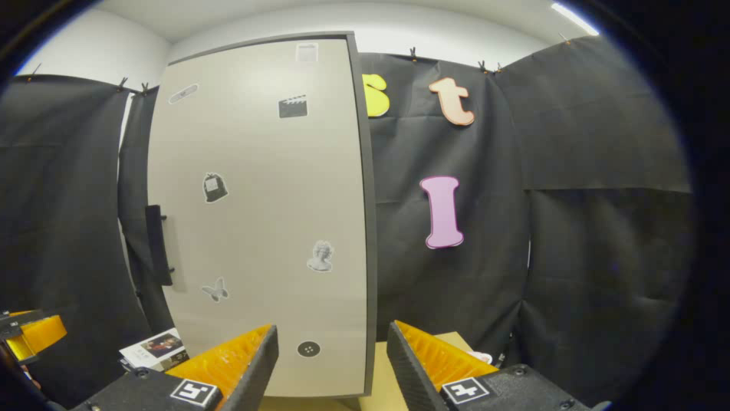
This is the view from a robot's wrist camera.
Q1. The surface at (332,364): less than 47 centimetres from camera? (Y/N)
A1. Y.

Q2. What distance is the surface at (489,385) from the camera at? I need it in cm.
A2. Approximately 6.2 centimetres.

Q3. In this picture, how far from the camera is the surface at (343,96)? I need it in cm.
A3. Approximately 29.8 centimetres.

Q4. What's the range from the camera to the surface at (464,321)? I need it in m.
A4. Approximately 0.700 metres.

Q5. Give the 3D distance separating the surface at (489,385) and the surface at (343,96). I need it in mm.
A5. Approximately 346 millimetres.

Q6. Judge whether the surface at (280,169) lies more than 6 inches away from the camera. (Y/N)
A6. Y.

